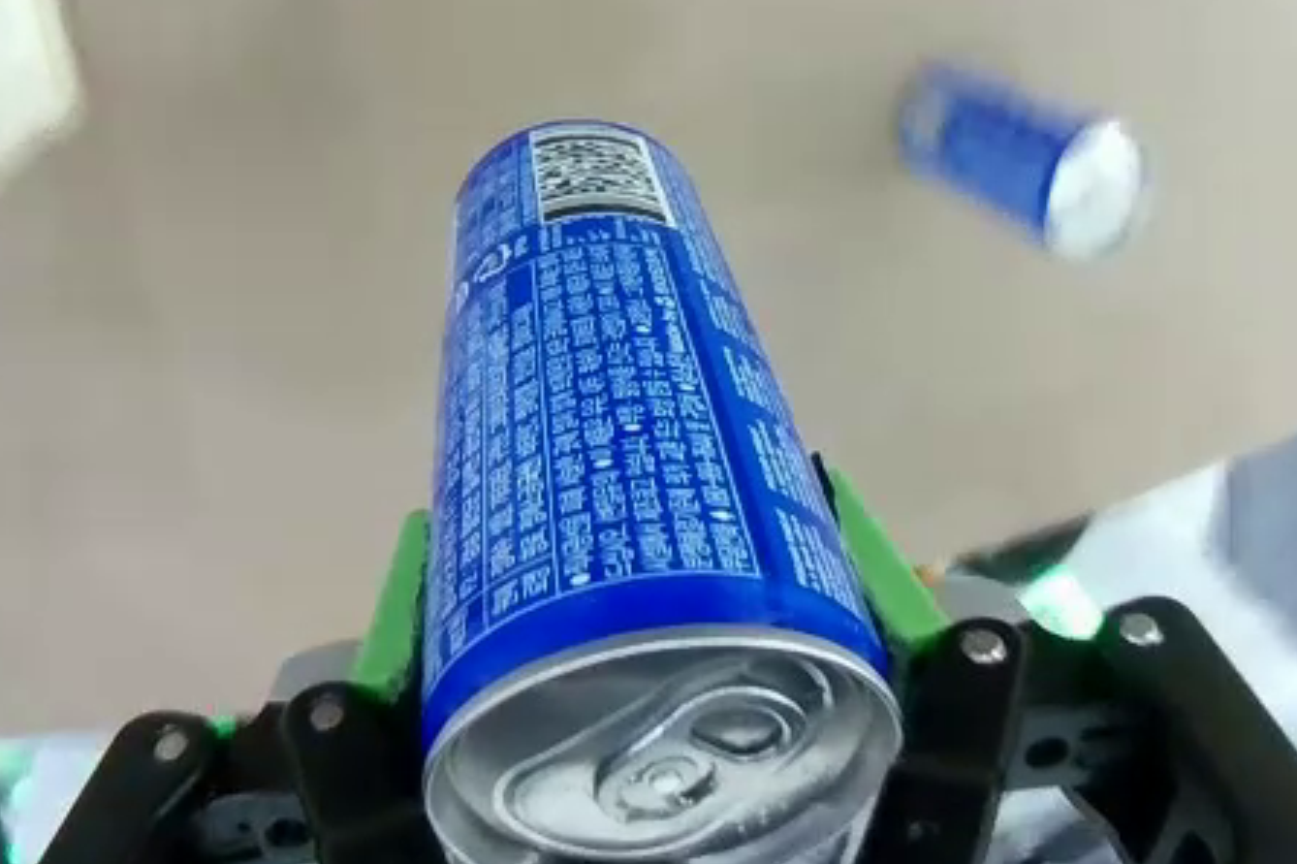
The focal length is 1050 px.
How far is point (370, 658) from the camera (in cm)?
10.9
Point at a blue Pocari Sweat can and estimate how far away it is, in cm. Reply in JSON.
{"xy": [661, 705], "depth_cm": 9.3}
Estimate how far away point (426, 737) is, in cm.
9.6
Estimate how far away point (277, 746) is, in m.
0.098
